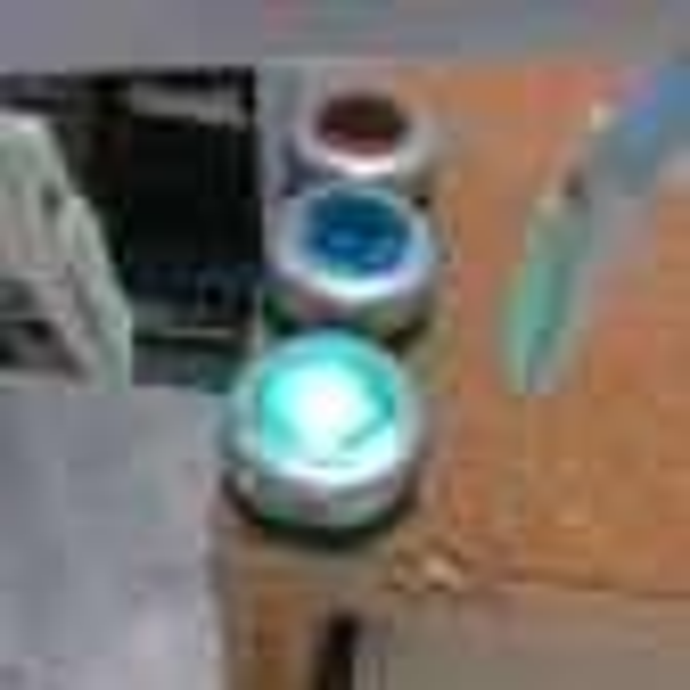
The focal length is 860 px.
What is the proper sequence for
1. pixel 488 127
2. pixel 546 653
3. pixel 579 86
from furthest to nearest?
1. pixel 579 86
2. pixel 488 127
3. pixel 546 653

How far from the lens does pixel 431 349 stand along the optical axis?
1.150 ft

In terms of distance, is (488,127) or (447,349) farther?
(488,127)

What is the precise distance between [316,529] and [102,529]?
536 millimetres

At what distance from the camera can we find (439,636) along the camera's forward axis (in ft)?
1.307

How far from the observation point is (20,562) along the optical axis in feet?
2.425

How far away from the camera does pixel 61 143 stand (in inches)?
63.38

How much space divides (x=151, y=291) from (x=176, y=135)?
1.152 ft

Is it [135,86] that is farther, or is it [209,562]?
[135,86]

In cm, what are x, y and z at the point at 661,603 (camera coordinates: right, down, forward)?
(10.2, 8.5, 28.8)

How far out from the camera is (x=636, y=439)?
1.074 feet

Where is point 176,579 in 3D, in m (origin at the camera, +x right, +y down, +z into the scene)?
(-0.150, 0.199, 0.738)

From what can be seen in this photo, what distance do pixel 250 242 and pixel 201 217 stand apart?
0.489 feet

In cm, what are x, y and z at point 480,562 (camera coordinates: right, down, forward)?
(4.3, 7.3, 29.0)

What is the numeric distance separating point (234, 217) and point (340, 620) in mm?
1702

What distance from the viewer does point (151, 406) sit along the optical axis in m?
0.853

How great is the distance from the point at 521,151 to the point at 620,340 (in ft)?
0.424

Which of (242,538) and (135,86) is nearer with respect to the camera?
(242,538)

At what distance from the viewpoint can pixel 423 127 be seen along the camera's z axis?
385mm

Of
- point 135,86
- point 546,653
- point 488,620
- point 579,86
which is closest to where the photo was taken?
point 488,620

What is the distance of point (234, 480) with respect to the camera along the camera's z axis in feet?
0.965

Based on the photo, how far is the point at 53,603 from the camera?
2.353 ft

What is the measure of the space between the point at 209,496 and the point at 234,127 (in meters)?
1.088
